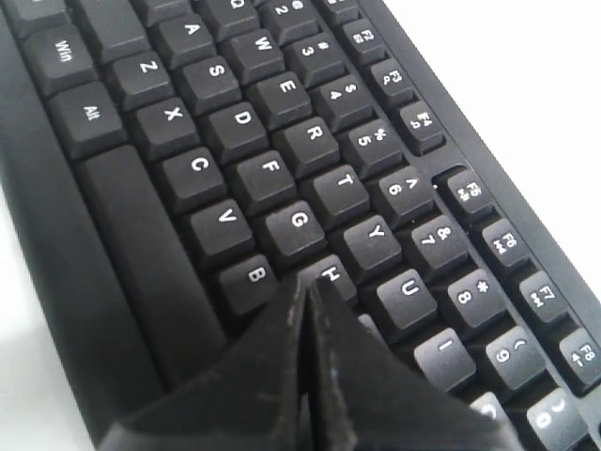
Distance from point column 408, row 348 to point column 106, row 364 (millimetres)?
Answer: 81 millimeters
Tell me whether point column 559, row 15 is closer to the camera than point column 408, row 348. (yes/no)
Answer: No
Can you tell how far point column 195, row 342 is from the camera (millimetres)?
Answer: 122 millimeters
